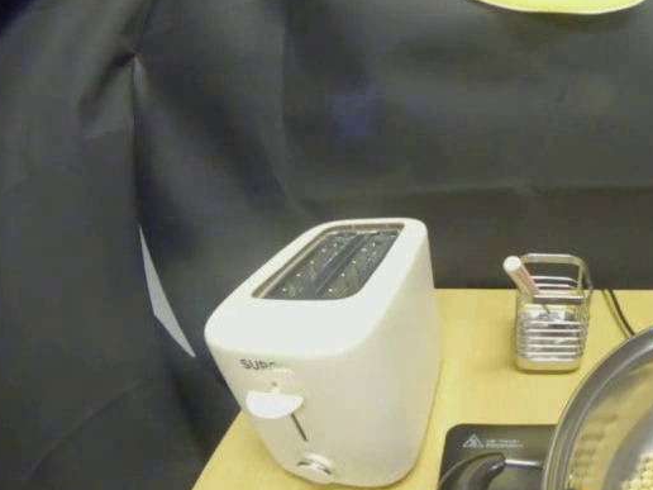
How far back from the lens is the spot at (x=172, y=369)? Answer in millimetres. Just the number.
692
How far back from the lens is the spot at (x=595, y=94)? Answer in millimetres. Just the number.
434
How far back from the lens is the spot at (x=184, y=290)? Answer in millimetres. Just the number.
804
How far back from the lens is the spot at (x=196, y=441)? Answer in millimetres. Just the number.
639
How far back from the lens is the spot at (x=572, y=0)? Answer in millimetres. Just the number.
395
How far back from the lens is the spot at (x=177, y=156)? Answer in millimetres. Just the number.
692
